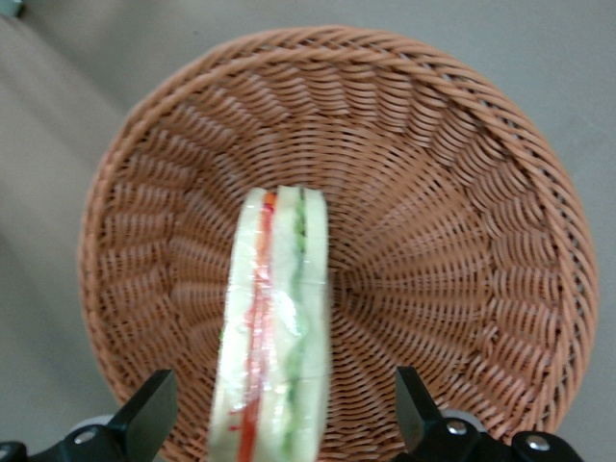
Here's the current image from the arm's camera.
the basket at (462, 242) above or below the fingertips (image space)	above
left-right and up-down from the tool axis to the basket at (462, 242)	106 mm right, 37 mm up
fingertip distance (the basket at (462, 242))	134 mm
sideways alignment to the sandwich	5 mm left
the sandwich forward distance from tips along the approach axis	13 mm
